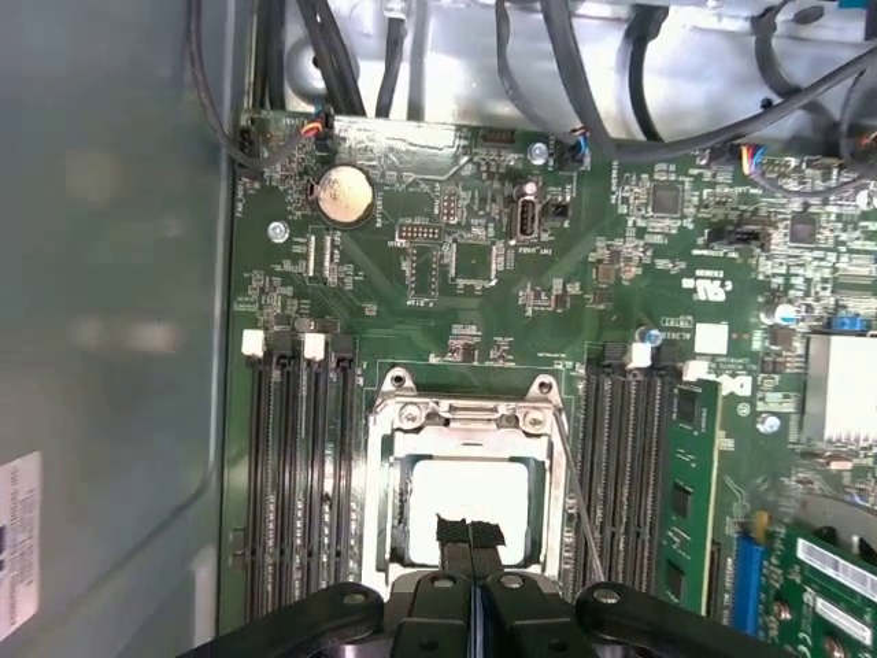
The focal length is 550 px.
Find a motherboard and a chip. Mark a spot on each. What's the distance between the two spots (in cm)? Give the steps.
Motherboard: pixel (488, 322), depth ≈ 20.7 cm
Chip: pixel (665, 192), depth ≈ 21.1 cm
Offset in the image plane ≈ 8.6 cm
Depth offset = 21.1 - 20.7 = 0.4 cm
Distance = √(offset in the image plane² + depth offset²) = √(8.6² + 0.4²) = 8.6 cm
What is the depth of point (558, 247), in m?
0.209
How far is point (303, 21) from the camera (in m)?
0.211
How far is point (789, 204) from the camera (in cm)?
21.6
